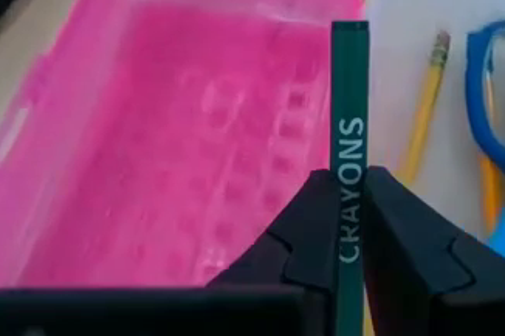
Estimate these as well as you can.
left or right: which way does the dark green crayon at (x=347, y=158) go to reach the yellow pencil at (x=425, y=110)?
Right.
Looking at this image, if the gripper moves 20 centimeters forward, will the fingertips stop short of the yellow pencil at (x=425, y=110)?
No.
If the gripper wants to steer clear of the pink lid at (x=188, y=126), which way should it move laterally?
Right.
versus the dark green crayon at (x=347, y=158), is the pink lid at (x=188, y=126) farther or closer in camera depth?
Farther.
